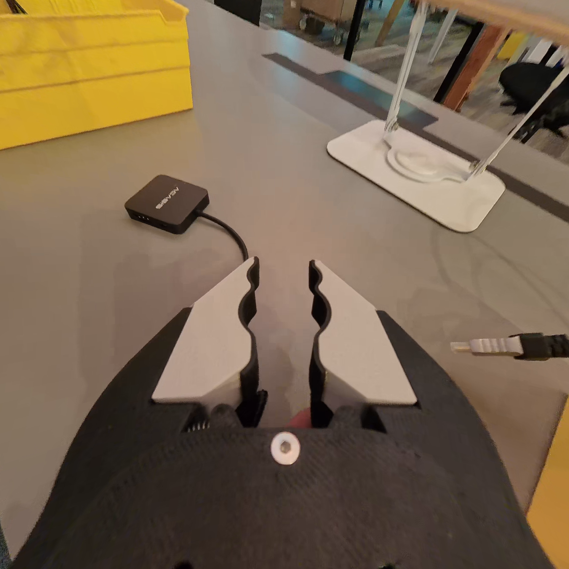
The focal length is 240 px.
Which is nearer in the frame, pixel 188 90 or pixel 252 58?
pixel 188 90

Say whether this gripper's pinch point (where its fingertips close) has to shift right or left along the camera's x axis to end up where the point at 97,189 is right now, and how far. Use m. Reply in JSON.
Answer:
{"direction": "left", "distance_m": 0.198}

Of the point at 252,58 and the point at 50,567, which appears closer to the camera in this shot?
the point at 50,567

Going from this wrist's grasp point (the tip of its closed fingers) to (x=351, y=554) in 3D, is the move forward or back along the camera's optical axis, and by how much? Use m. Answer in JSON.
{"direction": "back", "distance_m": 0.115}

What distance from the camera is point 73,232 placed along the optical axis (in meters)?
0.219

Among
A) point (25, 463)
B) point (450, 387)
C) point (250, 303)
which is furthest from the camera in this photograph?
point (25, 463)

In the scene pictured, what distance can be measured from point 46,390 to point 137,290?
8.2 cm

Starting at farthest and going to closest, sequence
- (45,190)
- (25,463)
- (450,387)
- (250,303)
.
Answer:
(45,190) → (25,463) → (250,303) → (450,387)

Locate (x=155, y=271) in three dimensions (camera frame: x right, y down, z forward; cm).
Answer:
(-11.2, -1.1, 20.7)

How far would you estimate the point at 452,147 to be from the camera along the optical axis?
0.396 metres

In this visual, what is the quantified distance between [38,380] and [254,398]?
0.140 meters

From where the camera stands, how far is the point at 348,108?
43.2cm

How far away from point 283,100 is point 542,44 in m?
3.786

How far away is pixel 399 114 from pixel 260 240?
41.4 cm

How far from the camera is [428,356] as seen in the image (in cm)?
7.5

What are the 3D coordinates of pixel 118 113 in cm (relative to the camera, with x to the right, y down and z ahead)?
(-21.3, -22.0, 30.7)

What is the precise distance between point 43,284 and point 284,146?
0.312 meters

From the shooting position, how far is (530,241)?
11.37 inches

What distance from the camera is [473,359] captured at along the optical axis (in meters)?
0.198

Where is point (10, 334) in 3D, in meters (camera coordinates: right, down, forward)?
(-0.191, 0.035, 0.166)

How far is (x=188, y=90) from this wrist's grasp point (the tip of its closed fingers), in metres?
0.349

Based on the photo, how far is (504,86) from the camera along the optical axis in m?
1.230

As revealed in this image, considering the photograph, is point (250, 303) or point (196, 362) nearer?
point (196, 362)

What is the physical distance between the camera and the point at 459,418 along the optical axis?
0.059 m

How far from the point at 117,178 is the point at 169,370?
0.283m

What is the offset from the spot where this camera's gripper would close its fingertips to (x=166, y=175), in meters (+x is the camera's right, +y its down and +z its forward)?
(-0.126, -0.102, 0.103)

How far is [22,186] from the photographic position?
0.241 m
